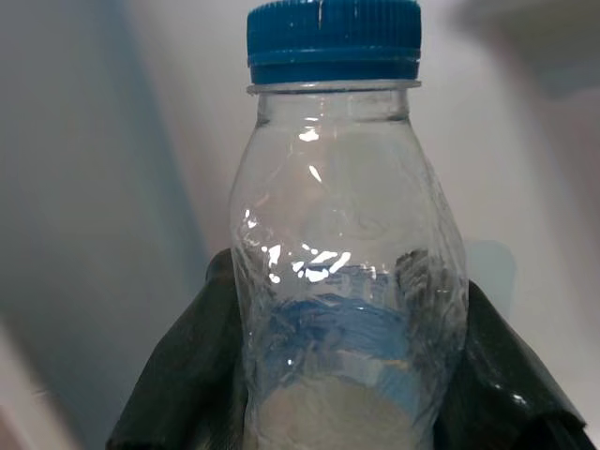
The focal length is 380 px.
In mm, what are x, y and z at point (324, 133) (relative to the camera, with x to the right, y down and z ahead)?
(4, -16, 67)

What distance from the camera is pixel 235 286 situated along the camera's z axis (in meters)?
0.071

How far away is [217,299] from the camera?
6.9 cm

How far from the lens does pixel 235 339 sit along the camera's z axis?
0.212 ft

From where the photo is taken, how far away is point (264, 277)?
67mm

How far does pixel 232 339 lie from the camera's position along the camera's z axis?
2.52 inches

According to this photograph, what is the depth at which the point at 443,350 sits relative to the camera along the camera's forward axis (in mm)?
65

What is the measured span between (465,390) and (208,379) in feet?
0.136

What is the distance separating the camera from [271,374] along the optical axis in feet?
0.212

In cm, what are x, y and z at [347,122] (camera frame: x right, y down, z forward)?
(0.8, -1.8, 6.7)

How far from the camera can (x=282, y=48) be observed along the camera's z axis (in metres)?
0.061

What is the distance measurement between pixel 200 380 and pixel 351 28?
5.8 cm

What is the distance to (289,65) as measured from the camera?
0.062 meters

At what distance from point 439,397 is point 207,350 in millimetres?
40

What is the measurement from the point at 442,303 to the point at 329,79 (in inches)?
1.67

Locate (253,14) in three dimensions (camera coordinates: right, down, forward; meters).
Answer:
(-0.009, -0.036, 0.066)
